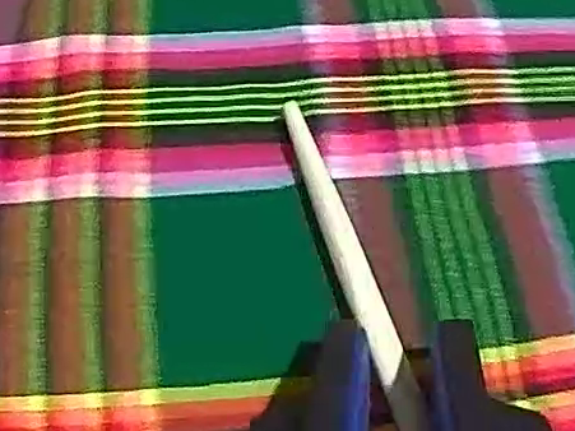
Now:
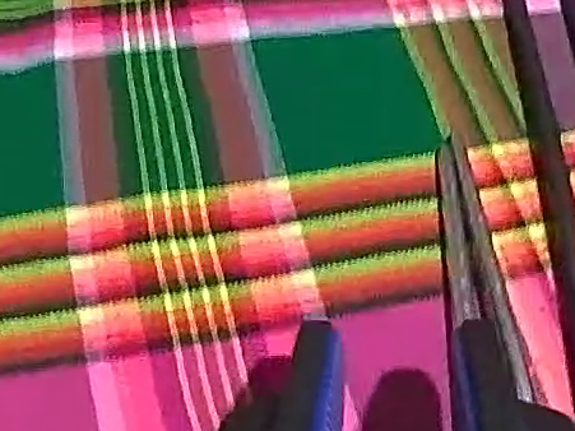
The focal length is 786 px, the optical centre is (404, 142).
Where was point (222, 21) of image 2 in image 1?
[511, 139]
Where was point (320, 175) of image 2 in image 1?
out of view
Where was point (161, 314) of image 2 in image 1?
out of view
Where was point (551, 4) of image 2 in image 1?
out of view
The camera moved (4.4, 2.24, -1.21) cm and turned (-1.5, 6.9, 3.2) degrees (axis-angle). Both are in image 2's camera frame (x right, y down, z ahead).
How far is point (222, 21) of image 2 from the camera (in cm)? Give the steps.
Match in image 1: (511, 139)
Lens distortion: small
Corrected for the turn = (511, 139) rotated by (1.5, -6.9, -3.2) degrees = (415, 115)
Disparity in x = 415 − 222 = 193 px
Pixels from centre = 415 − 404 = 11 px
Depth = (focal length × move right − pixels from centre × move ahead) ÷ disparity = (786 × 4.4 − 11 × (-1.21)) ÷ 193 = (3458.4 − (-13.31)) ÷ 193 = 3471.71 ÷ 193 = 18.0 cm
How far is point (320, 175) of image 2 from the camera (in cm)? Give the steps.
Match in image 1: out of view, so can't triangulate
Depth ≈ 15.9 cm
